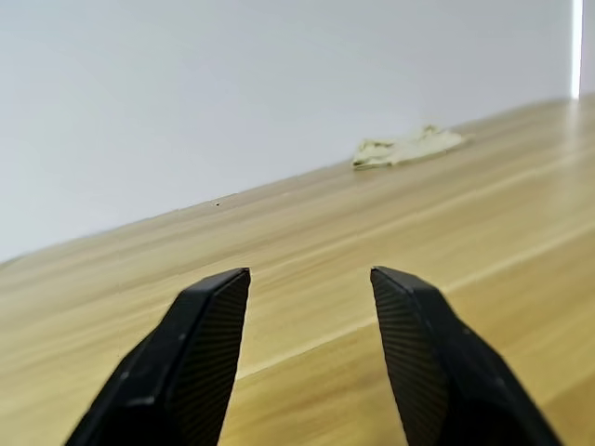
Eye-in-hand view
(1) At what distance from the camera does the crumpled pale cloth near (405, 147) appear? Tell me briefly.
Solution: It's about 59.1 cm away.
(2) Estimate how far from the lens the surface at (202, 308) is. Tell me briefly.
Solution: About 6.7 cm from the camera.
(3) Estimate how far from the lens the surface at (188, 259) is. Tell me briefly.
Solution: Estimated at 36.6 cm.
